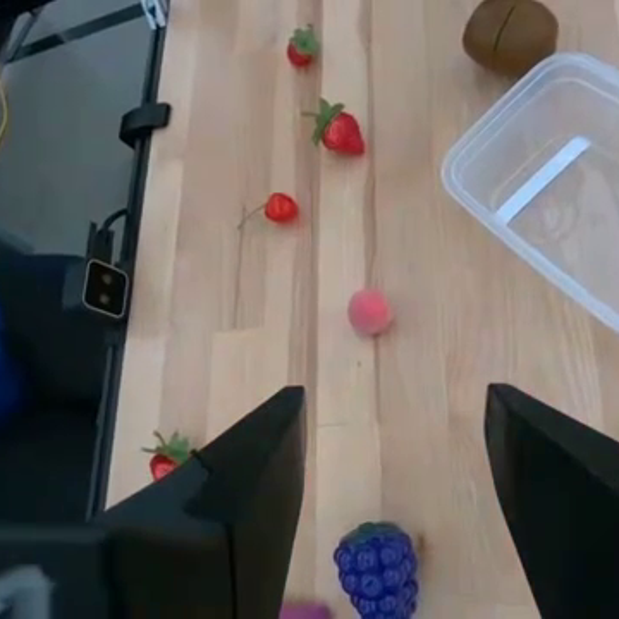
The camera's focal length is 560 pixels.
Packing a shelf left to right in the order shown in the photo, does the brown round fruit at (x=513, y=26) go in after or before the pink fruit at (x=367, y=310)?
after
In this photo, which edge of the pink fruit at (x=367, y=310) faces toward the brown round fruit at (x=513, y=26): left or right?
right
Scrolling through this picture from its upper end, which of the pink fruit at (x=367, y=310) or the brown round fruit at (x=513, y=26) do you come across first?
the brown round fruit
